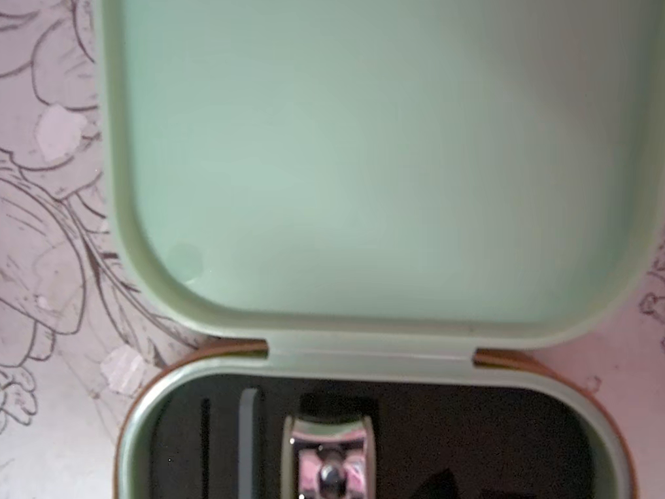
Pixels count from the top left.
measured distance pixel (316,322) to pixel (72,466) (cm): 8.0
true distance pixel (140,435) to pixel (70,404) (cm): 3.1
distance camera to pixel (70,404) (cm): 11.3
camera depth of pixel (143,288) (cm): 9.3
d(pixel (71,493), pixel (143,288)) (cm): 6.5
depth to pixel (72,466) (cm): 11.3
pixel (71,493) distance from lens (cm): 11.3
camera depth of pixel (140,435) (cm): 9.6
